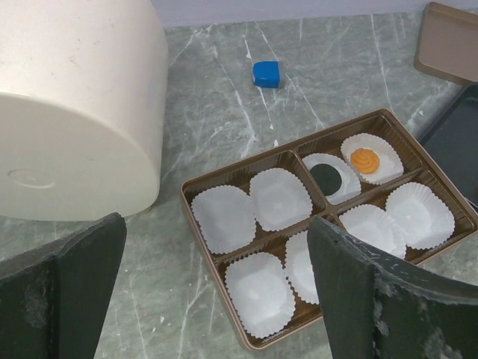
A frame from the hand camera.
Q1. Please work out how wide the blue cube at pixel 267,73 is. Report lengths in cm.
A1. 4.5

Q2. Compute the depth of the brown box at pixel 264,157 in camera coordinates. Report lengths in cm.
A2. 41.5

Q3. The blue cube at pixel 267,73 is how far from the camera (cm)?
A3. 52.2

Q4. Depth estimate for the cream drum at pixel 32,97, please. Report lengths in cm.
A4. 20.0

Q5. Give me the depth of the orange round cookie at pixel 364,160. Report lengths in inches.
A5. 18.2

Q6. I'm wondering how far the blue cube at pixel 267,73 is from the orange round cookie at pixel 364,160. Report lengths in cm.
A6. 20.6

